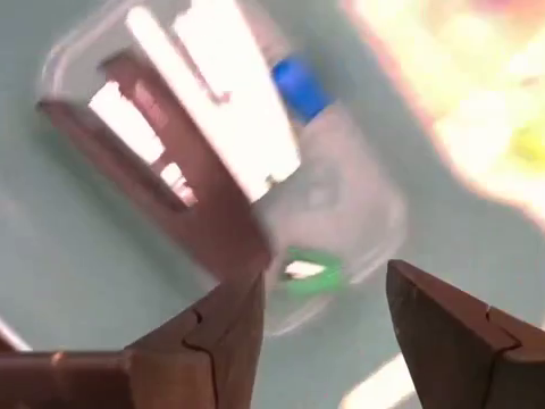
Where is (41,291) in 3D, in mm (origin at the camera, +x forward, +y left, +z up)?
(225, 139, -52)

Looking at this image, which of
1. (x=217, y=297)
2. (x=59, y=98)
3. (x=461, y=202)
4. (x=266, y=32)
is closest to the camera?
(x=217, y=297)

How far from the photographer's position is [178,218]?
0.207 metres

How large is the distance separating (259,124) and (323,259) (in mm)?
105

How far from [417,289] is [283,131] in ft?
0.456

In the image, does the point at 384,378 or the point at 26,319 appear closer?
the point at 26,319

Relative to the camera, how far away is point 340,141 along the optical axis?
0.240 meters

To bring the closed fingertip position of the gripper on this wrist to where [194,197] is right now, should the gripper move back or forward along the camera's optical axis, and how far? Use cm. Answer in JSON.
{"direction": "forward", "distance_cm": 9.8}

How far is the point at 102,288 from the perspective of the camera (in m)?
0.226

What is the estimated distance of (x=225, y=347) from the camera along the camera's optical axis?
2.56 inches

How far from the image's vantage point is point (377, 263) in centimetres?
25.5

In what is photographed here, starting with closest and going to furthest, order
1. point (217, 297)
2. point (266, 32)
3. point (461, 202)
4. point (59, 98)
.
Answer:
point (217, 297) → point (59, 98) → point (266, 32) → point (461, 202)

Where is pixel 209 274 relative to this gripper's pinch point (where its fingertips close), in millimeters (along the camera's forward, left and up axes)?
(109, 52, -21)

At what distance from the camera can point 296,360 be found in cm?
26.6

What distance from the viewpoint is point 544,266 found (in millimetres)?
260

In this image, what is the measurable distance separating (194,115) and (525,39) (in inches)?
8.62

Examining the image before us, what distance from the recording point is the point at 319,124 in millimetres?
238

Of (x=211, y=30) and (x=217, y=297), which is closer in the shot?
(x=217, y=297)

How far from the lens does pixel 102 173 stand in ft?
0.665

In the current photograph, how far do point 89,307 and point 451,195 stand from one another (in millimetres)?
247

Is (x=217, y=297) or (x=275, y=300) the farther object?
(x=275, y=300)

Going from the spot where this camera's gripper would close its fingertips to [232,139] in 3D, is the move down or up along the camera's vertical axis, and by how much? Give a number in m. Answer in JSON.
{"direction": "up", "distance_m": 0.056}

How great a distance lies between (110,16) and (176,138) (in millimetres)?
73

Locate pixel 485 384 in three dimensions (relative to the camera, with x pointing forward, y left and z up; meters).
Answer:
(0.059, -0.036, -0.030)

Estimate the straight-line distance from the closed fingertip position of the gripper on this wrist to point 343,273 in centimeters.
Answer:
15.3

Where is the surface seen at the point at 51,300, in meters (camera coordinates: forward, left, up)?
(0.227, 0.133, -0.058)

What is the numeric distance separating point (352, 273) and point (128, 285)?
146 mm
